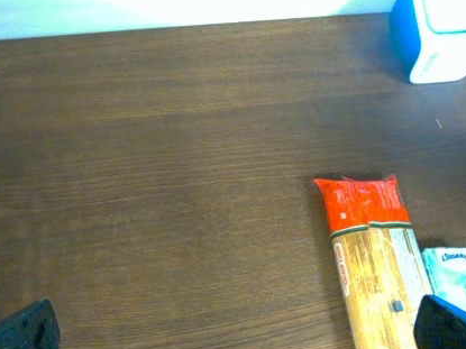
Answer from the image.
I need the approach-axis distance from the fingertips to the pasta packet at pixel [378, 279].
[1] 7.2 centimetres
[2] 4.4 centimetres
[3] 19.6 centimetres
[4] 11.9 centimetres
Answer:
[3] 19.6 centimetres
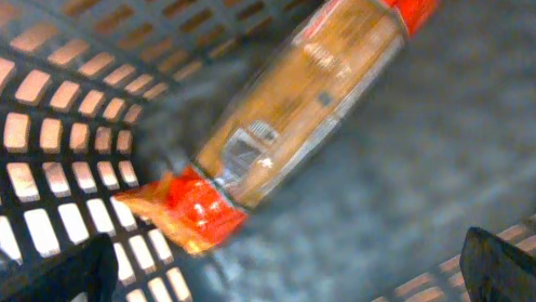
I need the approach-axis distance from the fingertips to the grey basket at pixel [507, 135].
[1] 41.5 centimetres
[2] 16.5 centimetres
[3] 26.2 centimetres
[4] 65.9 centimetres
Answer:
[2] 16.5 centimetres
